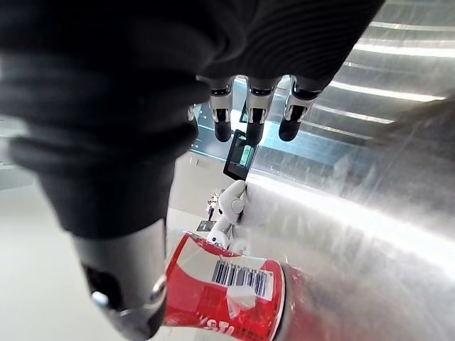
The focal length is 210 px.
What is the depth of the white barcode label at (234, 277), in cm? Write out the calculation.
Real size ≈ 4.6 cm
Edges: (213, 273), (272, 286)
Size in pixels = √((272 - 213)² + (286 - 273)²) = 60 px
Depth = focal length × real size / size in pixels = 210 × 4.6 / 60 = 16.1 cm
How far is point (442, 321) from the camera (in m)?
0.068
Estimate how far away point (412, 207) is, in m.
0.094
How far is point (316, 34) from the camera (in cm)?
7.2
